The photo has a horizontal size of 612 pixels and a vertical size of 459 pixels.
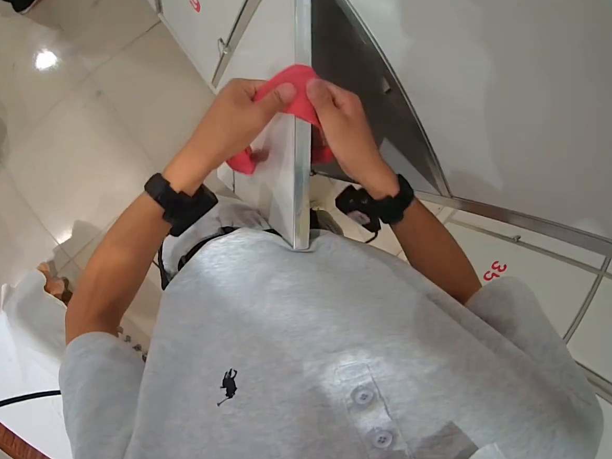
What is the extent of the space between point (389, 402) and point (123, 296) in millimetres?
282

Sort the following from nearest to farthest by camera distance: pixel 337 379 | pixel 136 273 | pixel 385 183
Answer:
pixel 337 379, pixel 136 273, pixel 385 183

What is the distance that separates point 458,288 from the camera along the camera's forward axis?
15.00 inches

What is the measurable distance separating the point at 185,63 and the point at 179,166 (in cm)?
115.2

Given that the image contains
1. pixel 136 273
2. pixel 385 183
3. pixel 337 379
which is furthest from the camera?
pixel 385 183

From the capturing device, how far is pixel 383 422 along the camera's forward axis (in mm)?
172

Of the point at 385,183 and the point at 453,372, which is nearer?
the point at 453,372

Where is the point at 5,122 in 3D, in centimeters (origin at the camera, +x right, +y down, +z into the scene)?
(-136.0, -49.3, 91.4)

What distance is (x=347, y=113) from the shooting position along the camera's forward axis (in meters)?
0.33

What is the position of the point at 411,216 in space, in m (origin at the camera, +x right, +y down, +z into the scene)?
(0.126, -0.015, 0.368)

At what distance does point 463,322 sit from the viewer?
0.28 m

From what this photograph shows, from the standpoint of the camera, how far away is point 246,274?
34.3cm

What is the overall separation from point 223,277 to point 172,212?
96 millimetres

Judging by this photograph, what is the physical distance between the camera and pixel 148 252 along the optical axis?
0.31 metres

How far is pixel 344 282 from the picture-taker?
0.32 meters

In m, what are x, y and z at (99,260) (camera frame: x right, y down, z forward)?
(-0.216, 0.034, 0.287)

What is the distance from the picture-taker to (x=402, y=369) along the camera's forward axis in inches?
8.22

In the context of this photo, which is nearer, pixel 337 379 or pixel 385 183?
pixel 337 379

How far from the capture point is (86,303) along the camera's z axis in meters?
0.28

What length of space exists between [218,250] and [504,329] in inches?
12.64

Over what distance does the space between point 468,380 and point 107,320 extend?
1.159ft

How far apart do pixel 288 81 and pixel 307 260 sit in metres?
0.19
